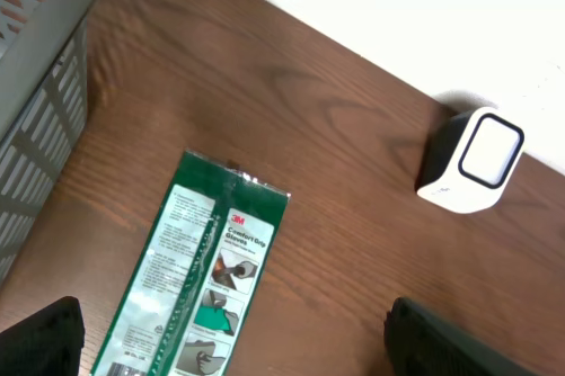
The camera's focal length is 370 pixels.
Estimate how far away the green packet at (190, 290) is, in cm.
41.3
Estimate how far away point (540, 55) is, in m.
0.413
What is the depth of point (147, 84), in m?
0.440
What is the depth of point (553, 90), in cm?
44.9
